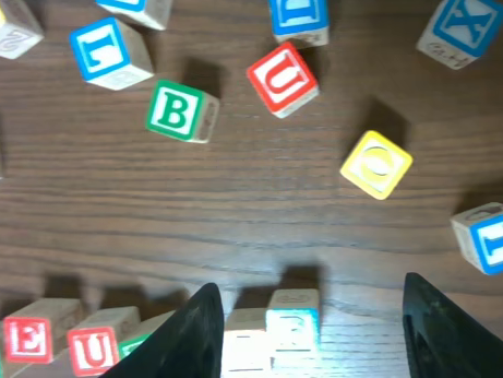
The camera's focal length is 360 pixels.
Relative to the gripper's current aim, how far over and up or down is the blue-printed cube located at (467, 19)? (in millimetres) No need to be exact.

87 mm to the right, 71 mm up.

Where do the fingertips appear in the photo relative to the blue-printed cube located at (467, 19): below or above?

Below.

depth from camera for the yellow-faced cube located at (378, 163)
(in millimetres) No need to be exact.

197 mm.

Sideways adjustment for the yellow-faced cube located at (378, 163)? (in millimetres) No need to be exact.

41 mm to the right.

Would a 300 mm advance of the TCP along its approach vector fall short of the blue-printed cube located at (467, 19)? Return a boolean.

False

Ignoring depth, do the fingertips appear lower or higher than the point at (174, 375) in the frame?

Higher.

